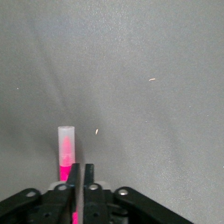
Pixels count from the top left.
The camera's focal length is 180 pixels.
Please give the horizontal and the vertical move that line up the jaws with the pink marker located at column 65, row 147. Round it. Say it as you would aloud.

Two centimetres left, three centimetres up.

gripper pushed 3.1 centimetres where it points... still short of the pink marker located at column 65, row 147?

No.

